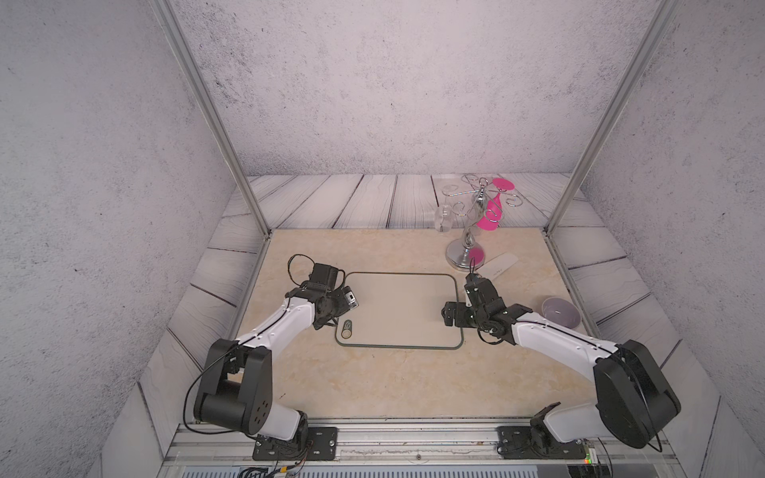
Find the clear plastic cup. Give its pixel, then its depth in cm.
(443, 217), 108.7 cm
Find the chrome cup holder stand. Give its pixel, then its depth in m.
(465, 255), 1.131 m
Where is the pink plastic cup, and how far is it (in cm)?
(494, 210), 102.6 cm
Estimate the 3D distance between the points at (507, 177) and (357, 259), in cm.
62.6
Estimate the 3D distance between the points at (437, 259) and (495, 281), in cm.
22.2
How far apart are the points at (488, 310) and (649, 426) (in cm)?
31.8
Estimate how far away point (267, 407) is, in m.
0.47
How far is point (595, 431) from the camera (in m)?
0.52
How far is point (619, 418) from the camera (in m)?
0.44
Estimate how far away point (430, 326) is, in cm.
95.9
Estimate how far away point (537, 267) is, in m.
1.12
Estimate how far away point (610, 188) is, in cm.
93.9
